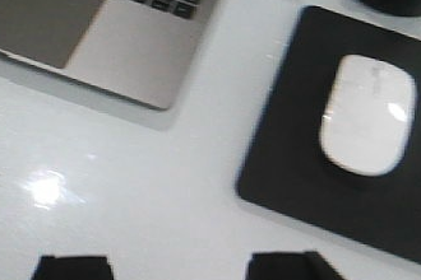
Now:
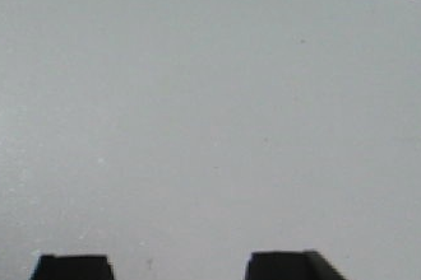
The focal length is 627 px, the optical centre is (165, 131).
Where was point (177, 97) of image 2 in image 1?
out of view
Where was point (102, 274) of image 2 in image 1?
on the gripper
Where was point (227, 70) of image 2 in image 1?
out of view
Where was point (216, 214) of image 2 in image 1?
out of view
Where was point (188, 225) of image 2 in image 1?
out of view
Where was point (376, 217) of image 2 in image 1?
out of view
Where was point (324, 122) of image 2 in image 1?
out of view
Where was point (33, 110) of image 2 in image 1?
out of view
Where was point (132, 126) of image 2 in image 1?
out of view
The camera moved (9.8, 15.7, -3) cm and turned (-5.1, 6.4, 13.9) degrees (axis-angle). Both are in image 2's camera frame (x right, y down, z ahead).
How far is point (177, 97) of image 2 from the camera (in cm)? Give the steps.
In image 1: out of view, so can't triangulate
Depth by eye ~ 38.7 cm
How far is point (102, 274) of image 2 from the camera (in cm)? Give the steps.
In image 1: it moves with the camera, so can't triangulate
Depth by eye ~ 10.5 cm
